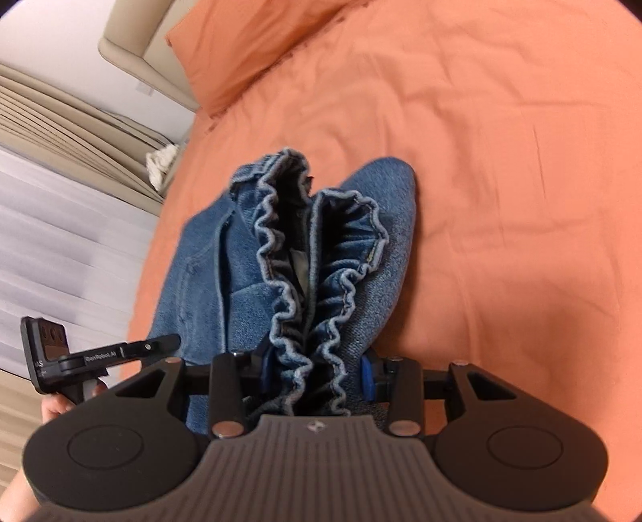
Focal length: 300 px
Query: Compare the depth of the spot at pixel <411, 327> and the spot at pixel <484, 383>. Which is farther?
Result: The spot at pixel <411, 327>.
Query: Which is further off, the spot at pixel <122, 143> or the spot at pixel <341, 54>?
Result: The spot at pixel <122, 143>.
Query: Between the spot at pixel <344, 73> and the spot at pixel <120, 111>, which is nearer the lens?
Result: The spot at pixel <344, 73>.
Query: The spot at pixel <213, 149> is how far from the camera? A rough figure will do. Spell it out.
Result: Sixty-one centimetres.
